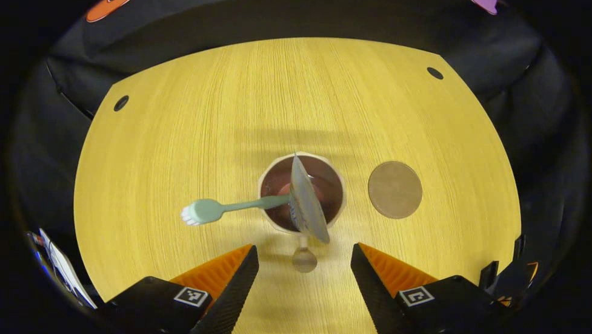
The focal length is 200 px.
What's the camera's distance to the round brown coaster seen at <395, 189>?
24.8 cm
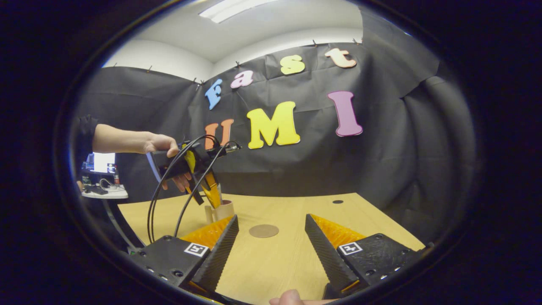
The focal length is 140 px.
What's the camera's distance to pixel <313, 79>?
75.4 cm
